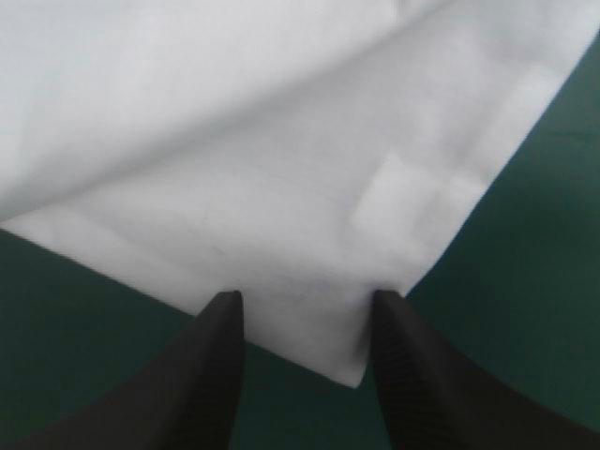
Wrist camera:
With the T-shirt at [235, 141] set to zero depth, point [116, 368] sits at 1.6 inches.
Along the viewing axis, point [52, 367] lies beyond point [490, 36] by 2.7 inches.
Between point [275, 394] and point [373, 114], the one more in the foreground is point [373, 114].
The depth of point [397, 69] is 4.3 inches.
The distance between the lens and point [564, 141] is 4.2 inches.
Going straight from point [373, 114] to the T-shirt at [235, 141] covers 1.5 inches.
